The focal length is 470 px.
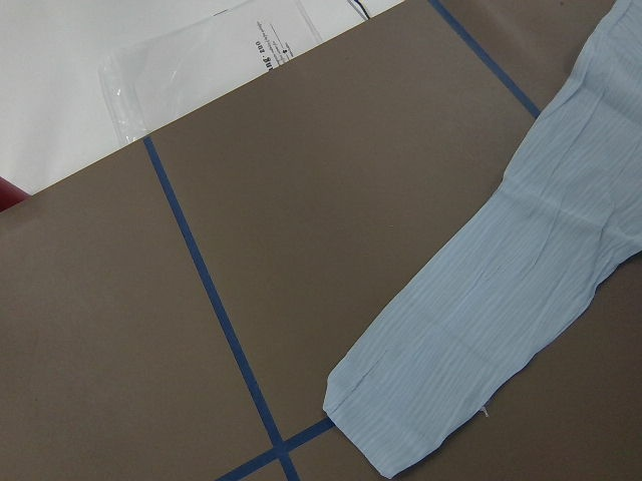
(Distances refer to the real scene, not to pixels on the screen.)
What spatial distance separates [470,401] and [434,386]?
0.108 ft

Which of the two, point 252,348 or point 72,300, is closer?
point 252,348

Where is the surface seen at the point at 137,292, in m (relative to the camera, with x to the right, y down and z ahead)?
(-0.198, 0.053, 0.502)

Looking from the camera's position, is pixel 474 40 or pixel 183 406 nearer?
pixel 183 406

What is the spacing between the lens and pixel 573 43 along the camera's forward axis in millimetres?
535

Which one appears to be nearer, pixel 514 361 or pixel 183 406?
pixel 514 361

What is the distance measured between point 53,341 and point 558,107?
1.966 feet

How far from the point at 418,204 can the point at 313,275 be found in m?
0.133

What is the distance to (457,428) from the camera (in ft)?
1.351

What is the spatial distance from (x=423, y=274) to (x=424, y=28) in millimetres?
316

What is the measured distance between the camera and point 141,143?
0.574 meters

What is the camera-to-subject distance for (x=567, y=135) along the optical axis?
494 millimetres

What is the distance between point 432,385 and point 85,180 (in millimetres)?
461

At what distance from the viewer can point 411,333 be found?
44.4cm

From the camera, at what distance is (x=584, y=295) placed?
434 mm

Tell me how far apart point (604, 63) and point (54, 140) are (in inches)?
30.13

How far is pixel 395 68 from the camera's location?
22.00 inches

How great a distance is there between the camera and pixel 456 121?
20.52 inches

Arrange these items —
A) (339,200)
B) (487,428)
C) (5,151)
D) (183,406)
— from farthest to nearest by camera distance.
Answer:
(5,151) > (339,200) > (183,406) > (487,428)

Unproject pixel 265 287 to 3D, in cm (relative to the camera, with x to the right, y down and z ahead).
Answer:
(-5.8, 4.5, 48.3)

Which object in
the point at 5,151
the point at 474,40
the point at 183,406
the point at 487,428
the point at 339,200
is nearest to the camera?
the point at 487,428

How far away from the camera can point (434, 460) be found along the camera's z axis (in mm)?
405

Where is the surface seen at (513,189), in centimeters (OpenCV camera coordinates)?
(19.8, -5.5, 48.1)
